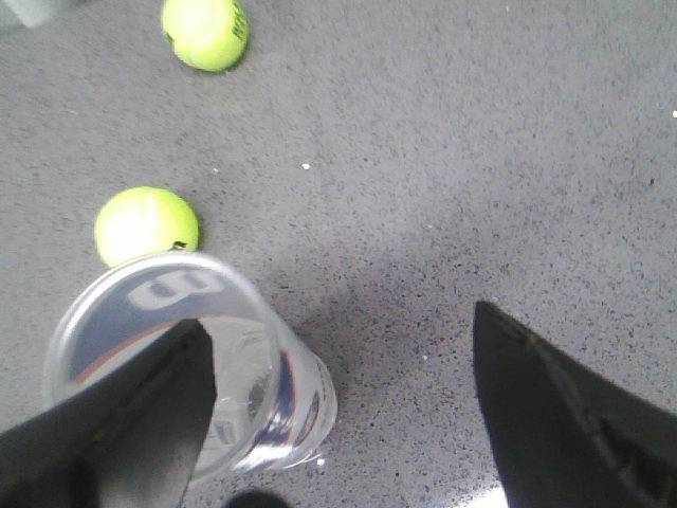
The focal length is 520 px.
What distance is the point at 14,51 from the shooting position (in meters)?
0.491

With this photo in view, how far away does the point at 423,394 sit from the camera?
34.8cm

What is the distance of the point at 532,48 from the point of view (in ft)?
1.434

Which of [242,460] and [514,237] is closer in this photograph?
[242,460]

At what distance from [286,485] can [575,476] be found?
0.297 meters

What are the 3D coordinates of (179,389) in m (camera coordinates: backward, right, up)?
(-0.094, -0.029, -0.029)

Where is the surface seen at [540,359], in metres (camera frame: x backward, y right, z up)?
(-0.089, 0.034, -0.022)

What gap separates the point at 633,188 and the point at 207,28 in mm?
345

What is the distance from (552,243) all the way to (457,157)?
96 millimetres

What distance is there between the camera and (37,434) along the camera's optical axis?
69 millimetres

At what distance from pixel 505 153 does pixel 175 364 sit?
1.180 feet

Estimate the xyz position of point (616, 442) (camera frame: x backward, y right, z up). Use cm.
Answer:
(-6.9, 3.7, -2.8)

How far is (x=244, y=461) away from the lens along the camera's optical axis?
6.39 inches

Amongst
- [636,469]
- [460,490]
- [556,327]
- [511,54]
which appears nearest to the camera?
[636,469]

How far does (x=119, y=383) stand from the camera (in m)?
0.083

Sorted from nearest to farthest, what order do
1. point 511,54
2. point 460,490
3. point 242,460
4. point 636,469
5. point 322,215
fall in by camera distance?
point 636,469 < point 242,460 < point 460,490 < point 322,215 < point 511,54

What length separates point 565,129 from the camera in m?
0.408

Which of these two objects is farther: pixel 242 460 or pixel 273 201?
pixel 273 201

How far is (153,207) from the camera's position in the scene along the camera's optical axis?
13.68 inches

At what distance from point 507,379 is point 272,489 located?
28.4 centimetres

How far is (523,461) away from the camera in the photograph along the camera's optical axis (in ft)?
0.307

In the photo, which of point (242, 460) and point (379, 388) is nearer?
point (242, 460)

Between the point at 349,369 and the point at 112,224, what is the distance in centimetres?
18.6
